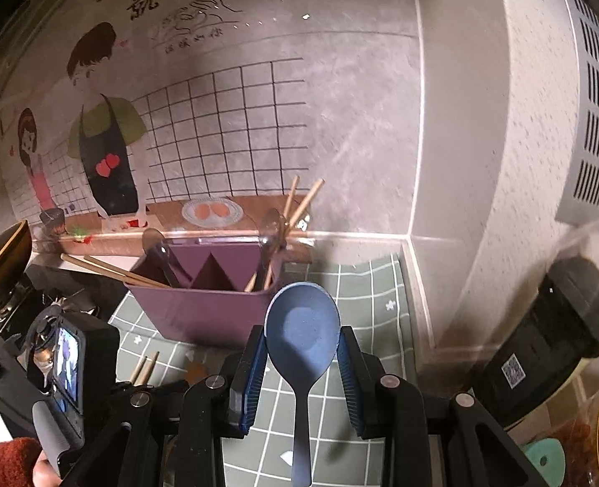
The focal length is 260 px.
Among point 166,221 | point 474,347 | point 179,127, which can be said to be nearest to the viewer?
point 474,347

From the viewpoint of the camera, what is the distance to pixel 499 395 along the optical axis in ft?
0.39

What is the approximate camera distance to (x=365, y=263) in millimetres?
389

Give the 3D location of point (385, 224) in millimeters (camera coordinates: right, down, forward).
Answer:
(127, -30, 366)

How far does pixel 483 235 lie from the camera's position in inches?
5.48

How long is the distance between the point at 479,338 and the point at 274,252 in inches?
9.05

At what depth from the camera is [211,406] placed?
0.06 m

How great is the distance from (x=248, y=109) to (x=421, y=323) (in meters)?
0.33

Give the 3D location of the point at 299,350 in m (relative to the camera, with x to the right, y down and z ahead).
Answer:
(0.000, 0.048, 0.108)

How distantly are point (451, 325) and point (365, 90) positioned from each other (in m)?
0.28

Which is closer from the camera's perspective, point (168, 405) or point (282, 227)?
point (168, 405)

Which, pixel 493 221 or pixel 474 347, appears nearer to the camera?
pixel 493 221

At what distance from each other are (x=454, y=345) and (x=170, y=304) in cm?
29.8

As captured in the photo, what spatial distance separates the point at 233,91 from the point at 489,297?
1.203 ft

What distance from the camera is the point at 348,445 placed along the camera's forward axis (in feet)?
0.60

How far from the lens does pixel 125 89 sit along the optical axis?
295mm

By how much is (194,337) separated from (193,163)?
256mm

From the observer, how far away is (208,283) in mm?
290

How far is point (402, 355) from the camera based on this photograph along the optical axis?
24.1cm

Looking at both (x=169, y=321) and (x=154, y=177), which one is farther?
(x=154, y=177)

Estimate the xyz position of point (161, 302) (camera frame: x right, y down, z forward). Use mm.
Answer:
(-155, 64, 254)

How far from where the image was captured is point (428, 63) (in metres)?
0.21

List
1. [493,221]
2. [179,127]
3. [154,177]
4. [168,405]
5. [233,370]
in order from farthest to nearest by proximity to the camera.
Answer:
[154,177] > [179,127] > [493,221] > [233,370] > [168,405]
